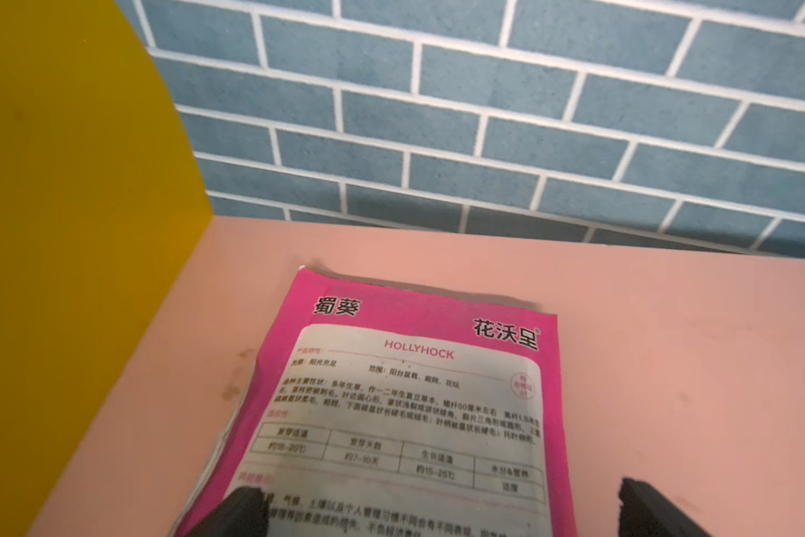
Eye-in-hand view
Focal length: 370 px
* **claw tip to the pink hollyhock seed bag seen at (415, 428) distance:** 25 mm.
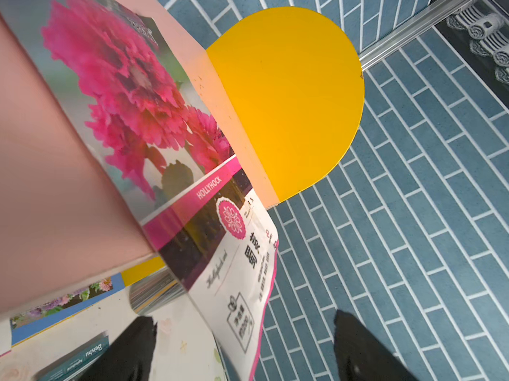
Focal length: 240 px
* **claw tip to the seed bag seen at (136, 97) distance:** 102 mm.
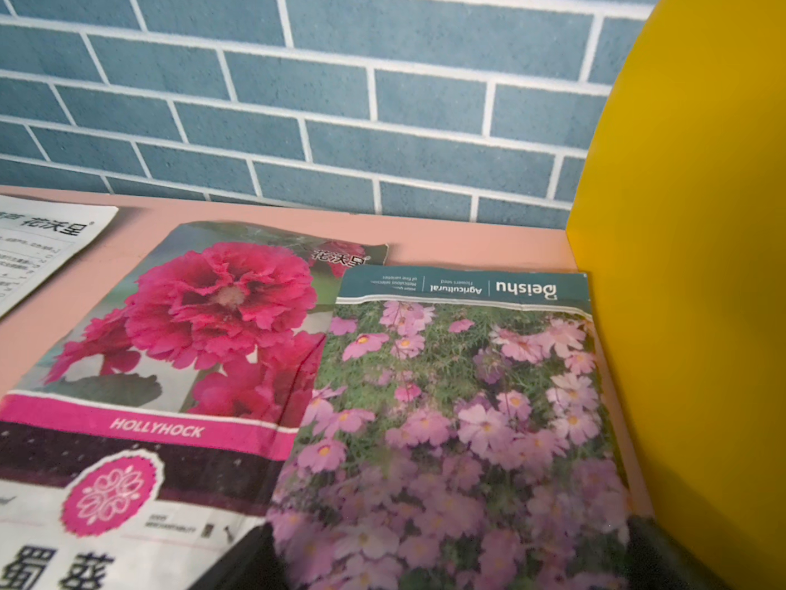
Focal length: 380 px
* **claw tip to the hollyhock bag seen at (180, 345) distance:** 123 mm.
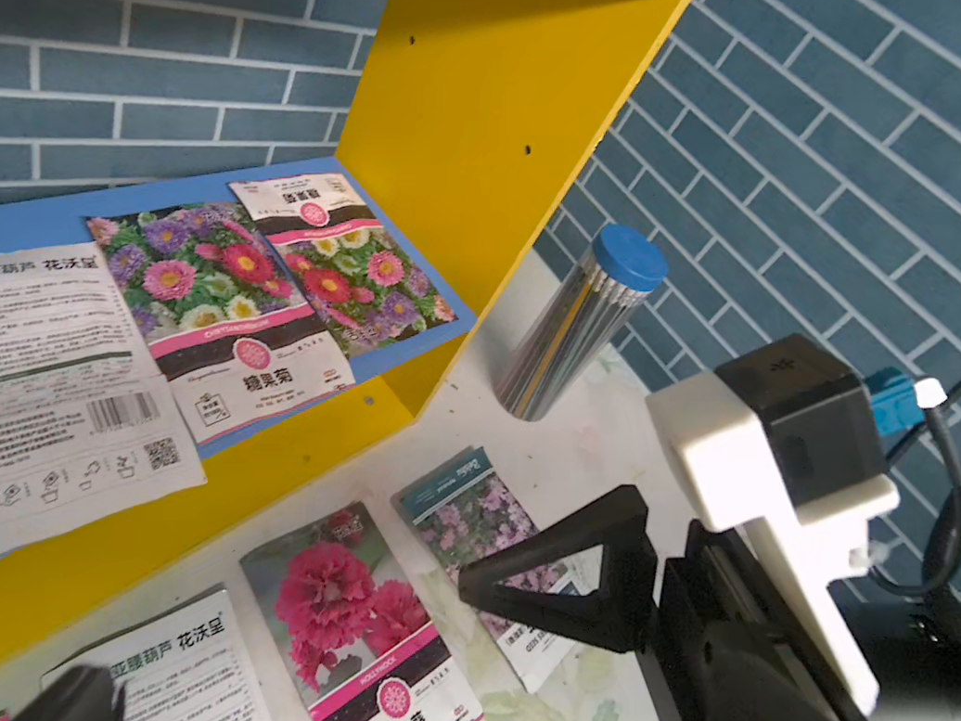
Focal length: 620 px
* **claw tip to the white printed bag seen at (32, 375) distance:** 295 mm.
